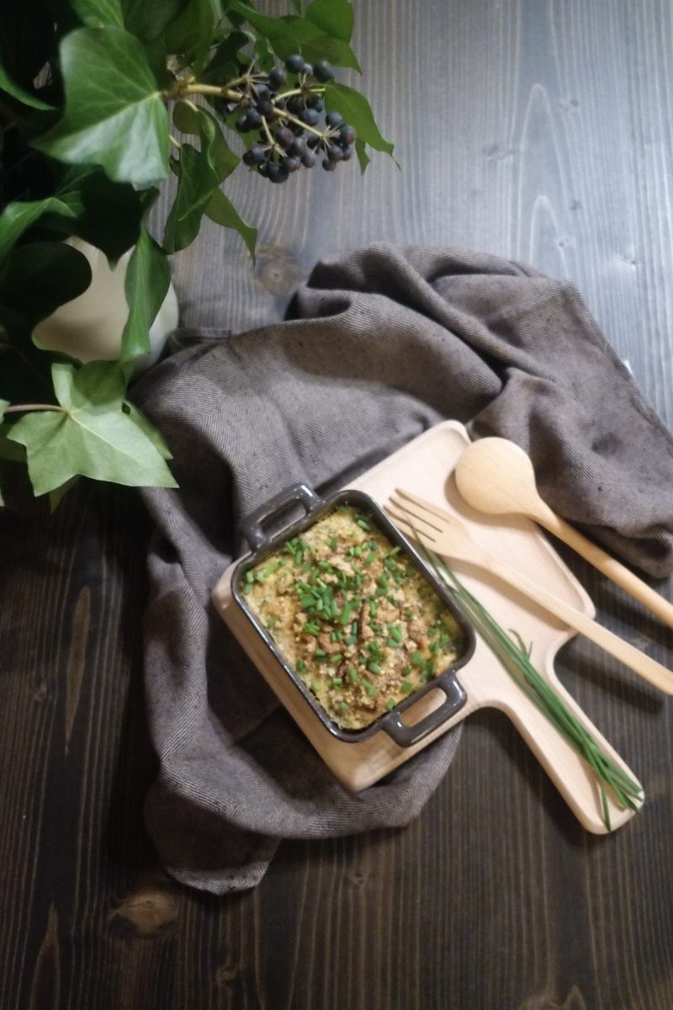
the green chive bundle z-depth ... 633 mm
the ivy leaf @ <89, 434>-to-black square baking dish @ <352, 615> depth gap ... 103 mm
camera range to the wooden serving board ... 640 mm
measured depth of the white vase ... 569 mm
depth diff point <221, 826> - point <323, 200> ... -99 mm
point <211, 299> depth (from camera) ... 699 mm
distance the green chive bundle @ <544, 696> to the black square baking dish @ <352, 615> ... 126 mm
